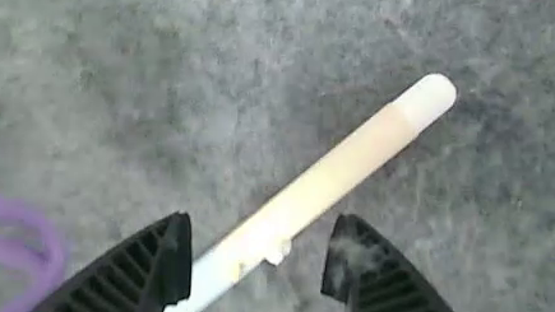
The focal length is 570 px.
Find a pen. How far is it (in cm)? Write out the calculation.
Position in the image: (331, 177)
Endpoints: (283, 187), (312, 221)
Size in the image = sqrt((312 - 283)**2 + (221 - 187)**2) = 45 px
Actual size ~ 1.3 cm
Distance = focal length * actual size / size in the image = 570 * 1.3 / 45 = 16.5 cm
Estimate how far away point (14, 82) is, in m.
0.190
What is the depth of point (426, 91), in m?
0.160
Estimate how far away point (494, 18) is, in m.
0.162
